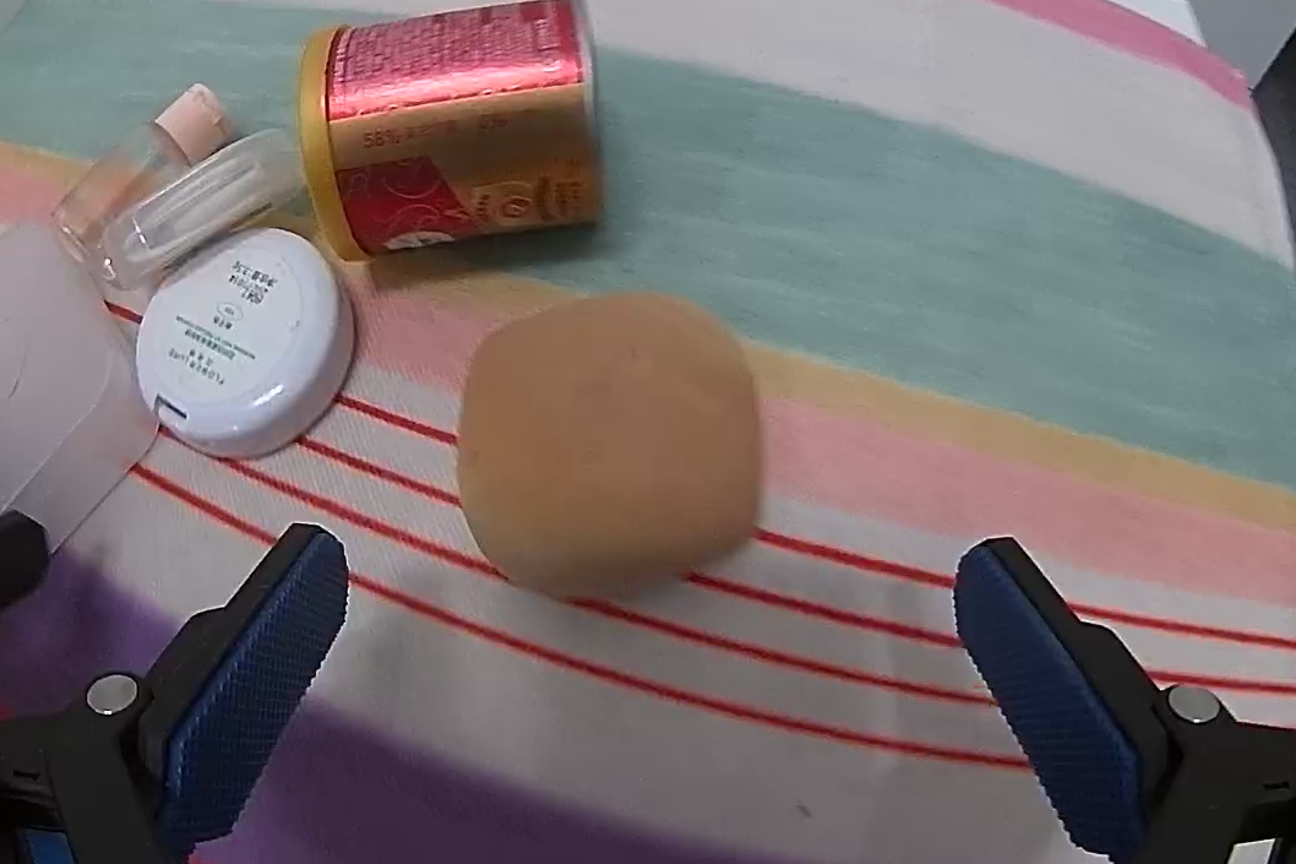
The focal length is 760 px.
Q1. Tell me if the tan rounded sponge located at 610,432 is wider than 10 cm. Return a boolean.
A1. False

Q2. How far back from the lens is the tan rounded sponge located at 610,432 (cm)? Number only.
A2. 14.7

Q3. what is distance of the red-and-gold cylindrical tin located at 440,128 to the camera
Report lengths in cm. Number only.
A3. 14.4

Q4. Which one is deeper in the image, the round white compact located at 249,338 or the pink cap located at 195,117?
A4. pink cap

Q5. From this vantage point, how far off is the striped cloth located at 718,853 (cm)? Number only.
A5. 11.9

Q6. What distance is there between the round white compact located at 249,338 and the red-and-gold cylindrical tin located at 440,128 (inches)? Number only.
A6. 2.6

